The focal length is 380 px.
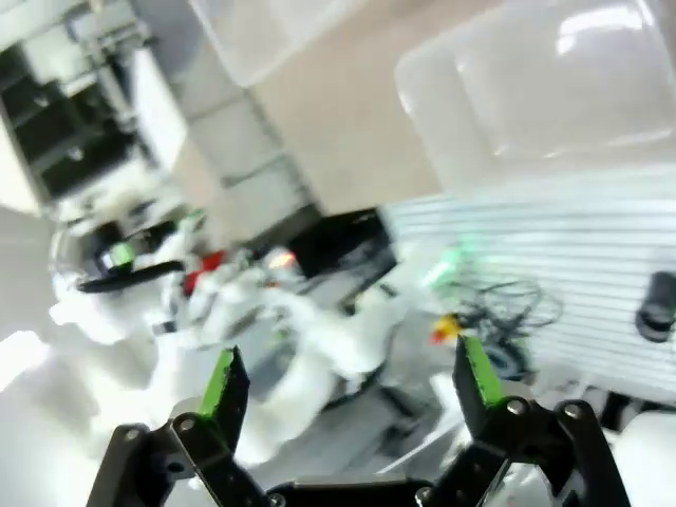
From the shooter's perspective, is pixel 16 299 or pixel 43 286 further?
pixel 43 286

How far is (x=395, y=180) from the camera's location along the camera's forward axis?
73.4 cm

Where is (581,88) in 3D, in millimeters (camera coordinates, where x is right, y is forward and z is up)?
(279, 347, 199)

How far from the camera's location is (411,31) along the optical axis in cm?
48.5

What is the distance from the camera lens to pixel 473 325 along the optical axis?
1019mm

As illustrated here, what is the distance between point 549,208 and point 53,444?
364.1cm

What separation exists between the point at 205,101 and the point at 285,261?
937 millimetres

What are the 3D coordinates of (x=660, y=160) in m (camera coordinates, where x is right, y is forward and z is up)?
(0.361, 0.309, 0.113)

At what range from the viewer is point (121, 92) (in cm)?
413.5

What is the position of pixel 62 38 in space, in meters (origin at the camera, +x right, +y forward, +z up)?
(-3.613, 3.460, 2.918)

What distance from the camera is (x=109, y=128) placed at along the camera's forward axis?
4.203 m

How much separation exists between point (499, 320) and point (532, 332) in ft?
0.336

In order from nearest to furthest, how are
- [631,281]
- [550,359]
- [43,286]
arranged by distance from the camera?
[631,281] → [550,359] → [43,286]

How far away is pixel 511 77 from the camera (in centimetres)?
41.5

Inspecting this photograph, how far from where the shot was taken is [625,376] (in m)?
0.661

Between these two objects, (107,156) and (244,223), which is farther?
(107,156)

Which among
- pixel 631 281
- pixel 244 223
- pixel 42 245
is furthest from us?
pixel 42 245

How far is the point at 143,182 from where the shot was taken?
15.153 ft

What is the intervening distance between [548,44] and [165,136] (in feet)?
7.213

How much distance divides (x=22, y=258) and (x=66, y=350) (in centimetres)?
114.5

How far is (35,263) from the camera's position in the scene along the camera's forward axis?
10.130 feet

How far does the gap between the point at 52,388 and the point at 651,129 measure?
3.792 metres
